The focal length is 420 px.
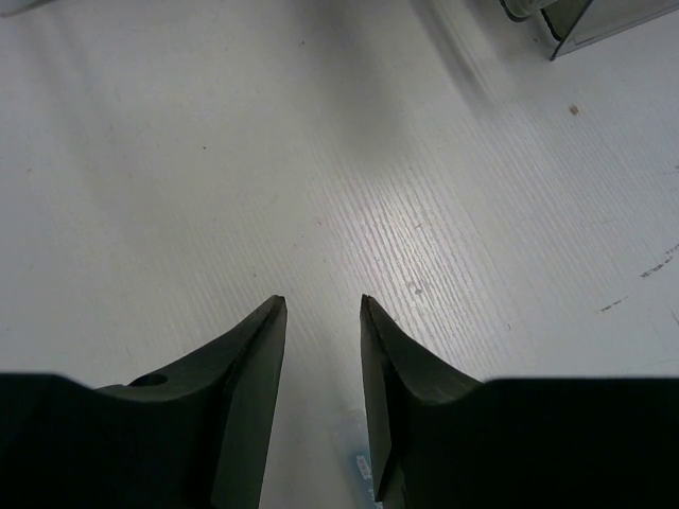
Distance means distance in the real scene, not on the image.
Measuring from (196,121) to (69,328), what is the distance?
0.518 ft

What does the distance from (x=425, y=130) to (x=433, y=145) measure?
0.037 feet

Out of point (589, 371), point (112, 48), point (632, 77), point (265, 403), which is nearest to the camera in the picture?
point (265, 403)

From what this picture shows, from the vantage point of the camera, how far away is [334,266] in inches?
10.22

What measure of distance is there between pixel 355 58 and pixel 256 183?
0.362 ft

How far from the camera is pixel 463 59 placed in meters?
0.278

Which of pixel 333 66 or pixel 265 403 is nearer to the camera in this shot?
pixel 265 403

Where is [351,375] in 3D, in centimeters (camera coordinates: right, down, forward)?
(0.7, 6.9, 24.8)

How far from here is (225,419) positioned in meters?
0.074

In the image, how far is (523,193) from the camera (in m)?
0.261

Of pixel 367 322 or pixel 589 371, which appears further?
pixel 589 371

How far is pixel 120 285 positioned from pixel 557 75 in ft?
1.041

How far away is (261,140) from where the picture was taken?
276mm

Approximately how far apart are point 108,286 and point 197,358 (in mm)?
211

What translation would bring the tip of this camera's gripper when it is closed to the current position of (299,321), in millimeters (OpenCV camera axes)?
(-18, 21, 106)

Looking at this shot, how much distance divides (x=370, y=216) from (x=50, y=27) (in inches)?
10.75

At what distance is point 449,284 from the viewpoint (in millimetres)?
254

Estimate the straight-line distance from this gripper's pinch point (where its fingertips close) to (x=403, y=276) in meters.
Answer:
0.117

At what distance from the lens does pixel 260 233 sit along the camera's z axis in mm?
265

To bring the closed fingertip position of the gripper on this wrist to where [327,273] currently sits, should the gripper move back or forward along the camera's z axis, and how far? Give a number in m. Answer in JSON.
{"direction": "forward", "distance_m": 0.110}

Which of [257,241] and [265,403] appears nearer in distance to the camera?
[265,403]

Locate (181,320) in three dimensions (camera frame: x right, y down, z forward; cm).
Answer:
(-9.9, 3.7, 25.9)

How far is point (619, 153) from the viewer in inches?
10.33

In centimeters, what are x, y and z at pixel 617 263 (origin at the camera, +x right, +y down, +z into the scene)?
(17.0, 0.2, 25.1)

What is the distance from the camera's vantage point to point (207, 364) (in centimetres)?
8.6

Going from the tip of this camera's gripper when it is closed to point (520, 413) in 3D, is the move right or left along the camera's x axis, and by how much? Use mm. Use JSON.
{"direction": "right", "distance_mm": 21}

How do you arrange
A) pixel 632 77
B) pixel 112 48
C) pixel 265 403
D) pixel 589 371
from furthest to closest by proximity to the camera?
pixel 112 48 > pixel 632 77 > pixel 589 371 > pixel 265 403
